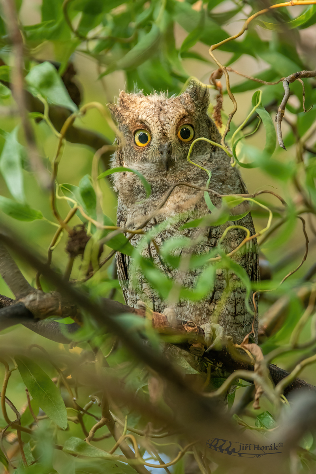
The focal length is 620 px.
- Before I pick it up, is the owl perched on branch wider than 0.21 metres? Answer in JSON.
- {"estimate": false}
